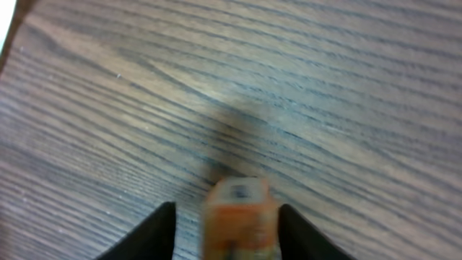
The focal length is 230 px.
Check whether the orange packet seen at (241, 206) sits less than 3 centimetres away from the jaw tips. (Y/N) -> Y
